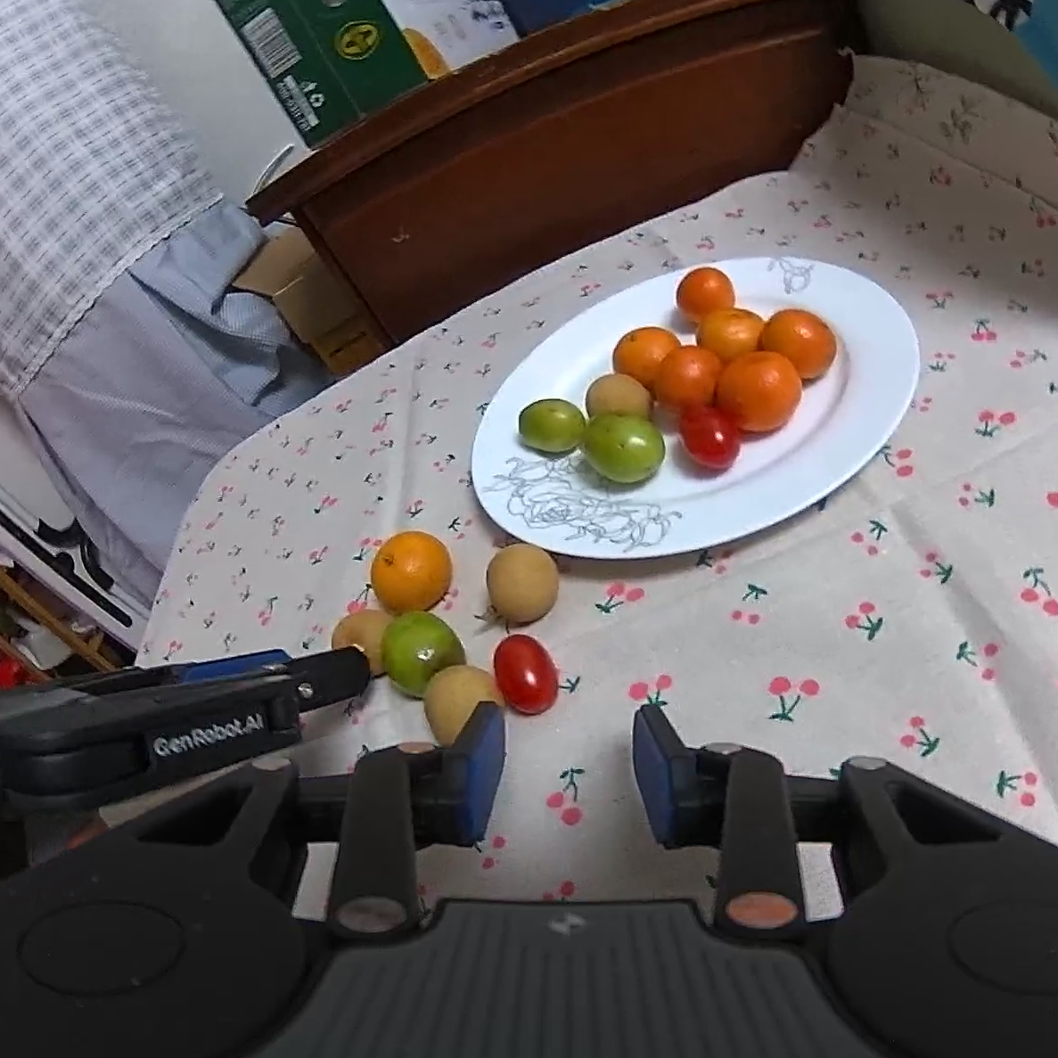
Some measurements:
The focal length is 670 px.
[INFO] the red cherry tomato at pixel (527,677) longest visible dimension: 3 cm.
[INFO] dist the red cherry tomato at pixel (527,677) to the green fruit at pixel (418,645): 4 cm.
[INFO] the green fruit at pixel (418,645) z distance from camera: 23 cm.
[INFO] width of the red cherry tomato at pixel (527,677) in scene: 2 cm.
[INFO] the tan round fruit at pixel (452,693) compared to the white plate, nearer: The tan round fruit.
